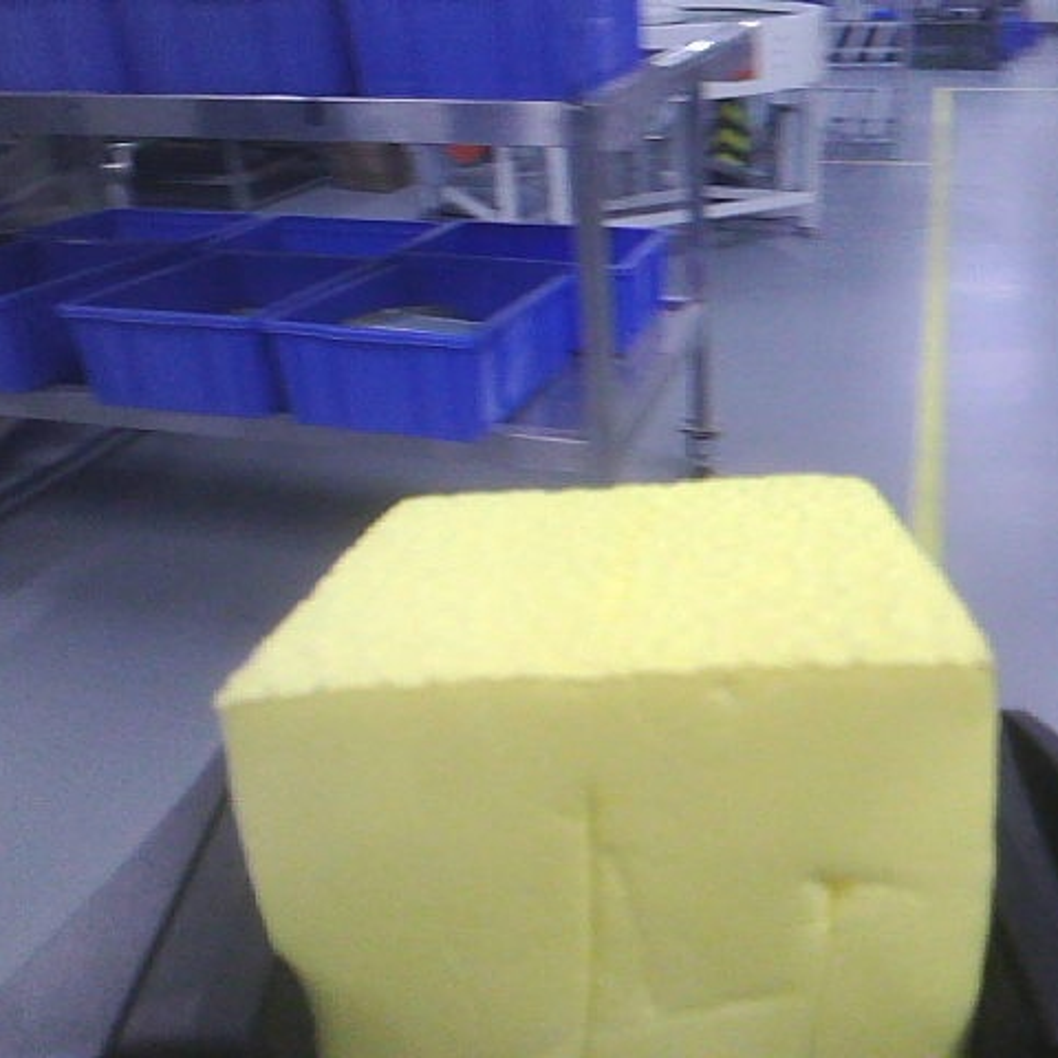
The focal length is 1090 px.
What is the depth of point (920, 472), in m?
2.33
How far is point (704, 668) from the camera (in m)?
0.07
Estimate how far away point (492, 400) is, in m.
1.64
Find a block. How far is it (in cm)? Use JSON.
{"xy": [635, 748], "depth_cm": 7.6}
